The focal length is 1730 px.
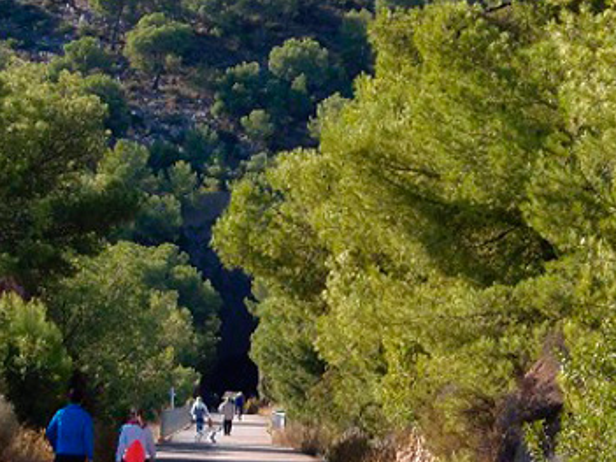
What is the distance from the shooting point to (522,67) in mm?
19533

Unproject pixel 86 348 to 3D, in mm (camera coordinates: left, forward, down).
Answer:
(6097, 47563, 3244)

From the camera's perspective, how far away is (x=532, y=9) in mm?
20954

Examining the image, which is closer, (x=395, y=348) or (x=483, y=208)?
(x=483, y=208)

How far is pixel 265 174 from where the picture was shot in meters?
32.3

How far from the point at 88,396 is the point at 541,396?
86.8ft

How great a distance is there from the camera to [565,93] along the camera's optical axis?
14670 millimetres

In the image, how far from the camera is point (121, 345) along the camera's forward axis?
166 feet

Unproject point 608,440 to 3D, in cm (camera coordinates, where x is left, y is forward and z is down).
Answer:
(-264, 1513, 183)

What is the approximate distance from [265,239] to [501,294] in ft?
45.5

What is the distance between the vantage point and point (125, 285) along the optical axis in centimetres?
5337

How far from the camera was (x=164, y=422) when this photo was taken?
76.8m

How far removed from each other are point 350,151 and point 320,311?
15.6 metres

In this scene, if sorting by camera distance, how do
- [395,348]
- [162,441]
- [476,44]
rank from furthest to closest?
[162,441]
[395,348]
[476,44]

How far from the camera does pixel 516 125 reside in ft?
61.0

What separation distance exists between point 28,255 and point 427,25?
1858 centimetres

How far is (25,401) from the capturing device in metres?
38.9

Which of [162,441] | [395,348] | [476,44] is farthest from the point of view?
[162,441]

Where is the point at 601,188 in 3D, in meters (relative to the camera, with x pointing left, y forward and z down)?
(-2.40, 14.20, -0.34)

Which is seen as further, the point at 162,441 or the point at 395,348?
the point at 162,441

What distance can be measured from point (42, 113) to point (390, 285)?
14.8 m

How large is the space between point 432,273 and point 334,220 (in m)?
3.46
